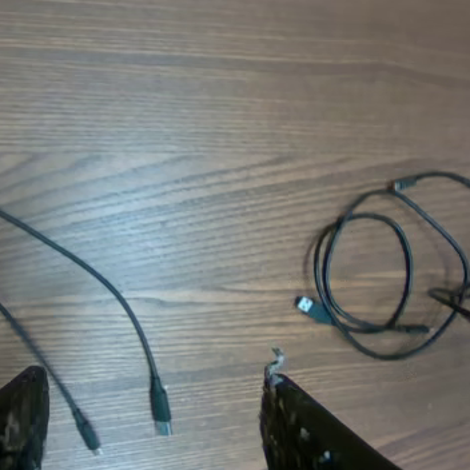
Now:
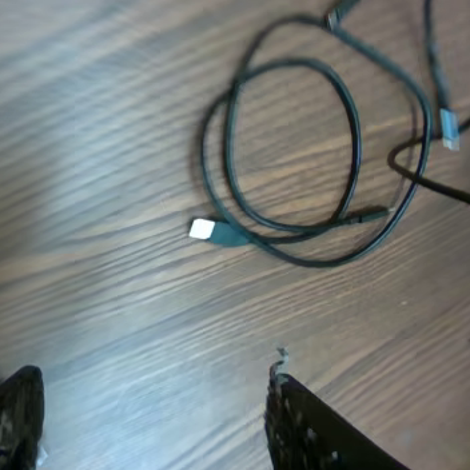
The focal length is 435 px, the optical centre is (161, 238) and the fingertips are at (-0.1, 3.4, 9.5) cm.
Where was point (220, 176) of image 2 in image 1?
[321, 274]
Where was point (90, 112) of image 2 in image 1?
[254, 214]
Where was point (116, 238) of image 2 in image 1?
[251, 295]
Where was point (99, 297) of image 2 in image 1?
[230, 331]
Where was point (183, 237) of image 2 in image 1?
[291, 307]
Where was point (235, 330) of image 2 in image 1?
[309, 385]
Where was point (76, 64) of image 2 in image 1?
[254, 185]
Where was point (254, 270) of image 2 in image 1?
[330, 345]
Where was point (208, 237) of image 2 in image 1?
[308, 311]
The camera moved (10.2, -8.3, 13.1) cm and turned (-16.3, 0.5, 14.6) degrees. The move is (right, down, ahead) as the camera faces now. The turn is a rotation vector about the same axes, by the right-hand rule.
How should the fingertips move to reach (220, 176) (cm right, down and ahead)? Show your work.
In image 1: (321, 274)
Lens distortion: small
Corrected for the turn = (321, 274) rotated by (16.3, -0.5, -14.6) degrees = (309, 108)
Parallax in x = 309 − 220 = 89 px
Pixels from centre = 309 − 161 = 148 px
Depth = (focal length × move right − pixels from centre × move ahead) ÷ parallax = (435 × 10.2 − 148 × 13.1) ÷ 89 = (4437 − 1938.8) ÷ 89 = 2498.2 ÷ 89 = 28.1 cm
Right of the camera = (x − centre x) × depth ÷ focal length = (220 − 161) × 28.1 ÷ 435 = 3.8 cm
Down from the camera = (y − centre y) × depth ÷ focal length = (176 − 238) × 28.1 ÷ 435 = -4.0 cm
From the fingertips = (right, down, depth) − fingertips = (3.8, -4.0, 28.1) − (-0.1, 3.4, 9.5) = (3.9, -7.4, 18.6) cm
Would closing now pinch that exact spot? no
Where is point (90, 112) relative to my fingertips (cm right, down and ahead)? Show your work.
In image 1: (254, 214)
Lens distortion: small
Corrected for the turn = (254, 214) rotated by (16.3, -0.5, -14.6) degrees = (230, 61)
Parallax in x = 230 − 90 = 140 px
Pixels from centre = 230 − 161 = 69 px
Depth = (focal length × move right − pixels from centre × move ahead) ÷ parallax = (435 × 10.2 − 69 × 13.1) ÷ 140 = (4437 − 903.9) ÷ 140 = 3533.1 ÷ 140 = 25.2 cm
Right of the camera = (x − centre x) × depth ÷ focal length = (90 − 161) × 25.2 ÷ 435 = -4.1 cm
Down from the camera = (y − centre y) × depth ÷ focal length = (112 − 238) × 25.2 ÷ 435 = -7.3 cm
From the fingertips = (right, down, depth) − fingertips = (-4.1, -7.3, 25.2) − (-0.1, 3.4, 9.5) = (-4.0, -10.7, 15.7) cm
Would closing now pinch that exact spot? no
